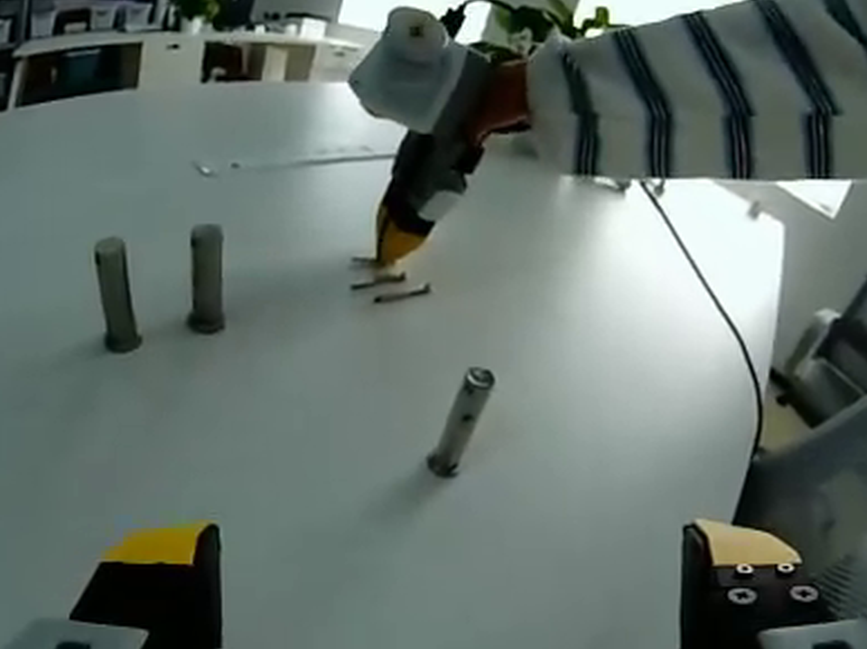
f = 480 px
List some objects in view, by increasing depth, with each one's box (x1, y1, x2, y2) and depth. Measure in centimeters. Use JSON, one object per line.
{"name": "metal cylinder", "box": [428, 367, 495, 477], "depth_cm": 20.3}
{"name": "metal cylinder", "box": [94, 237, 141, 354], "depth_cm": 20.6}
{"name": "metal cylinder", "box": [188, 224, 224, 333], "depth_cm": 24.0}
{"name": "white storage bin", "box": [90, 4, 119, 31], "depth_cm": 290.1}
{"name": "white storage bin", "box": [123, 2, 152, 31], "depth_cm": 314.8}

